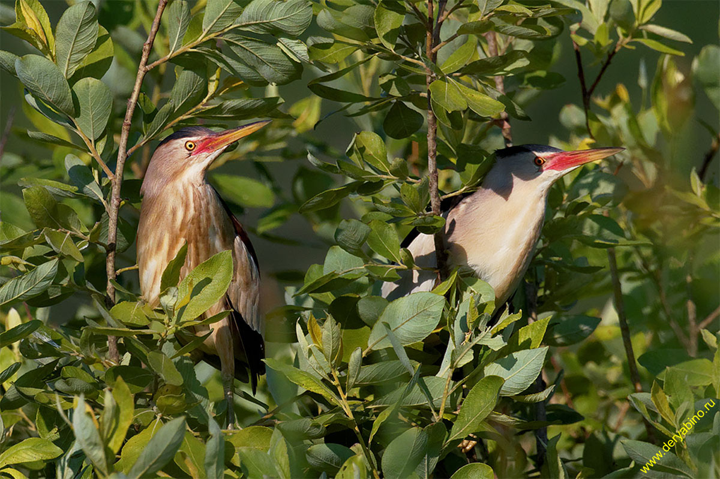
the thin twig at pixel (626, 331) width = 0.6 cm.
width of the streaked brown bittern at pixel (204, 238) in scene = 7.8 cm.
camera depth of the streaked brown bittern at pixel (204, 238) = 80.6 cm.
